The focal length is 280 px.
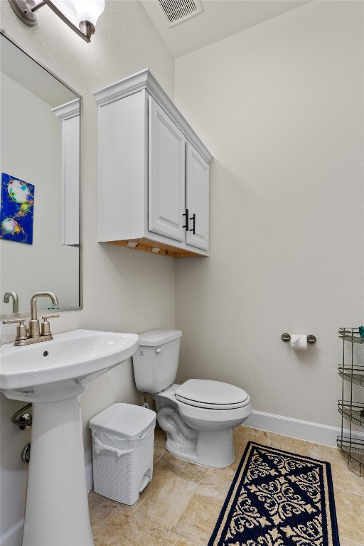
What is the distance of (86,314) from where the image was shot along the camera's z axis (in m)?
1.43

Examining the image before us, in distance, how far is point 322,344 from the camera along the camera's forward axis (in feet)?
6.11

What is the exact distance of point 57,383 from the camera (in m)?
0.83

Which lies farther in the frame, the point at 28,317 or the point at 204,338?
the point at 204,338

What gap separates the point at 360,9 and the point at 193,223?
170 centimetres

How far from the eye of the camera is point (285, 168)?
1.97 metres

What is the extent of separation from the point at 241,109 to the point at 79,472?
2.36m

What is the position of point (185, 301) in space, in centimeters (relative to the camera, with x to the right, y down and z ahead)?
(3, 23, 230)

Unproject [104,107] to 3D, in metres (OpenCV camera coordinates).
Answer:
(-0.41, -0.88, 1.52)

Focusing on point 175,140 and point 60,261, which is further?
point 175,140

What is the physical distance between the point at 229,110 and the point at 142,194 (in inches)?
49.3

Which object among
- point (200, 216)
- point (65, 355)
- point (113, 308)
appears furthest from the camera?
point (200, 216)

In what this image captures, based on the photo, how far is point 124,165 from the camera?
1469 millimetres

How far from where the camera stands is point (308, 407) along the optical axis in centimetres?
190

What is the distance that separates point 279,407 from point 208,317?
31.0 inches

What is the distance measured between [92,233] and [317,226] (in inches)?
55.7

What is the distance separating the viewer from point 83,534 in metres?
1.02

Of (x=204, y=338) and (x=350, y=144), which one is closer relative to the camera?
(x=350, y=144)

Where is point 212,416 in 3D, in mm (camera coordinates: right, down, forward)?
(165, 766, 1522)

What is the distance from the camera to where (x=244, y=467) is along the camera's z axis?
1.61 metres

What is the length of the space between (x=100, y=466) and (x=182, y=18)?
286 cm

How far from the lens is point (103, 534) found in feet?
3.84

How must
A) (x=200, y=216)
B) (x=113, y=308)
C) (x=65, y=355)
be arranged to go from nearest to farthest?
(x=65, y=355), (x=113, y=308), (x=200, y=216)
